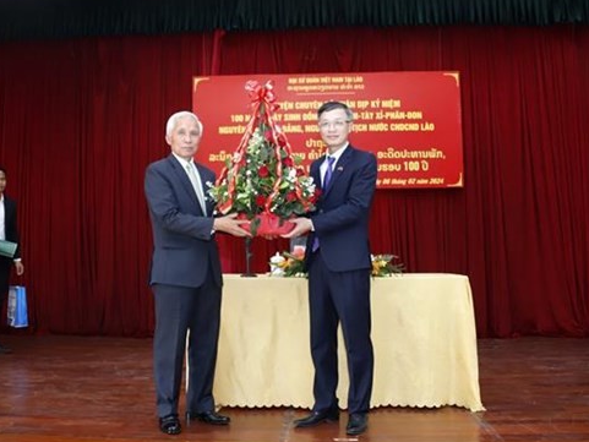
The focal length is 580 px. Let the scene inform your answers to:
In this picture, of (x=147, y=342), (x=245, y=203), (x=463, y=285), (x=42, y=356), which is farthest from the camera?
(x=147, y=342)

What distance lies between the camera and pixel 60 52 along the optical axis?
554 cm

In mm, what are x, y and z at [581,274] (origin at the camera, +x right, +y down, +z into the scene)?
(2508, 472, 5101)

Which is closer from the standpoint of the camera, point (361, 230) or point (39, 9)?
point (361, 230)

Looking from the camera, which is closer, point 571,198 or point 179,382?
point 179,382

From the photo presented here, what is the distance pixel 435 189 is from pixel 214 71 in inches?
88.5

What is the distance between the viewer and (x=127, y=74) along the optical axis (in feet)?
17.9

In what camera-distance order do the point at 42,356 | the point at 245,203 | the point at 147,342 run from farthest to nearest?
the point at 147,342, the point at 42,356, the point at 245,203

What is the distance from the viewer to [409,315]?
2740 mm

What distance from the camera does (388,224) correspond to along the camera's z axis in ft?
17.0

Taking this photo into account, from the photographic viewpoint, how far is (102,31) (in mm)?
5274

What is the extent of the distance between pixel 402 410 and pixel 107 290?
342 centimetres

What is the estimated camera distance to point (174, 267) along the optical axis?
231 cm

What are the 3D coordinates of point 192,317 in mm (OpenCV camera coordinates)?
(-423, 402, 2399)

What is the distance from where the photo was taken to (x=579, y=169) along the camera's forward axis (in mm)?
5189

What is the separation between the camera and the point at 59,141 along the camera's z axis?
547 cm

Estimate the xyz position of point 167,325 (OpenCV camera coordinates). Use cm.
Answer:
(-51, 42, 232)

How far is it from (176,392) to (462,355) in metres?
1.33

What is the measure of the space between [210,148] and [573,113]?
3263 millimetres

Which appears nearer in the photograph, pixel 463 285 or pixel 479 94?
pixel 463 285

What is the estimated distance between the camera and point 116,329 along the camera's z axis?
17.3 feet

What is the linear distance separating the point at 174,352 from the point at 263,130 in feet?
3.22

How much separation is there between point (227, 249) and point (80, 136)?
5.89 feet
